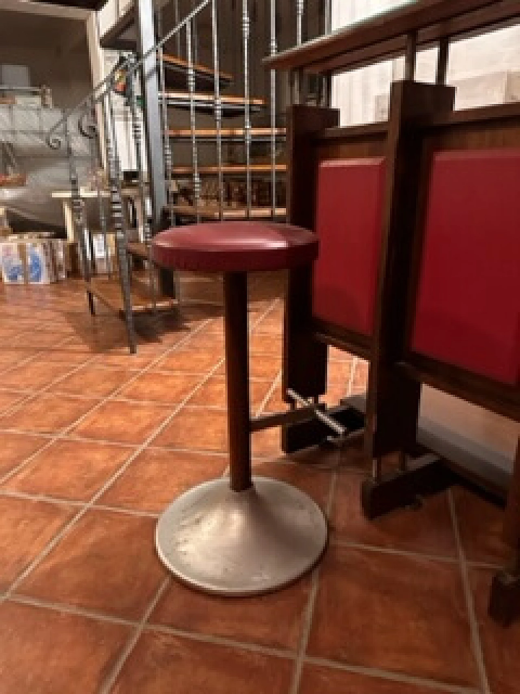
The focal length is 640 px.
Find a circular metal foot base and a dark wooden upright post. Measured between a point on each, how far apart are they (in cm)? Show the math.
Circular metal foot base: at (241, 537), depth ≈ 151.5 cm
Dark wooden upright post: at (396, 268), depth ≈ 145.1 cm
Difference in the image plane ≈ 71.5 cm
Depth difference = 151.5 - 145.1 = 6.4 cm
Total distance = √(difference in the image plane² + depth difference²) = √(71.5² + 6.4²) = 71.8 cm
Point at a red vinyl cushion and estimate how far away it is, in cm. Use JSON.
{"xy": [349, 242], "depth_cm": 161.2}
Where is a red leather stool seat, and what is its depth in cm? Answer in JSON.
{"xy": [235, 246], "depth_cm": 123.6}
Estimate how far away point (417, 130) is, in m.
1.366
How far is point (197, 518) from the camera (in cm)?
159.2
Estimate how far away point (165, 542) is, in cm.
153.9
